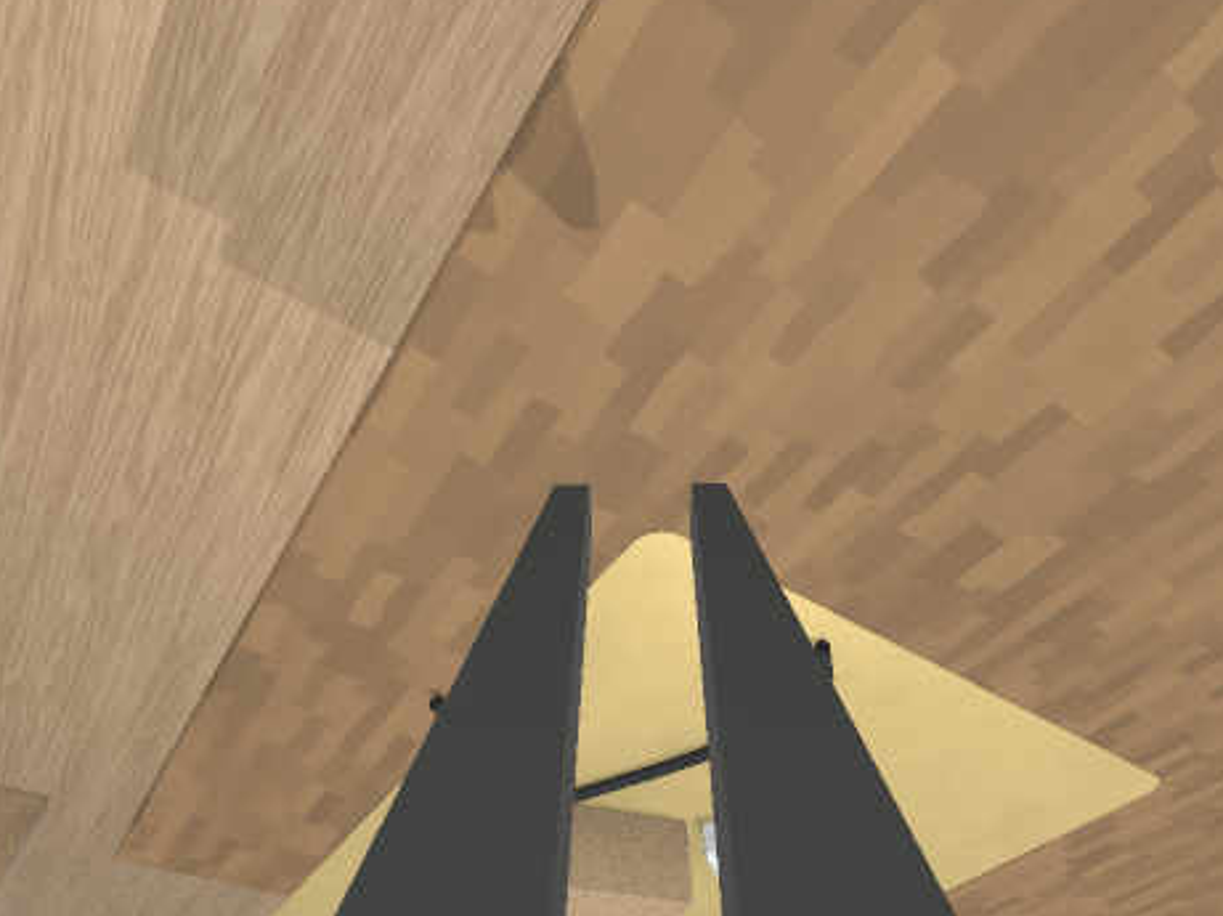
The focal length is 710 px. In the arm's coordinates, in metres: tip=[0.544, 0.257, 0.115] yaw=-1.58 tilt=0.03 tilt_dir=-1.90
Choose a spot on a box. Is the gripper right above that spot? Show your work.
Box: at (619, 898)
Where the gripper would land: (632, 316)
Gap right in the image: about -0.010 m
Gap up in the image: about -0.304 m
Image right, in the arm's axes = (cos(yaw), sin(yaw)) = (cos(-1.58), sin(-1.58)) = (-0.009, -1.000)
Image up, in the arm's axes = (-sin(yaw), cos(yaw)) = (1.000, -0.009)
Move = gap right * image right + gap up * image up = -0.010 * (-0.009, -1.000) + (-0.304) * (1.000, -0.009) = (-0.304, 0.013) m
New position = tip + move = (0.544, 0.257) + (-0.304, 0.013) = (0.240, 0.270) m
Distance to move = sqrt((-0.304)^2 + 0.013^2) = 0.304 m
Lined up (within 0.02 m)? 0.304 >= 0.02, so no
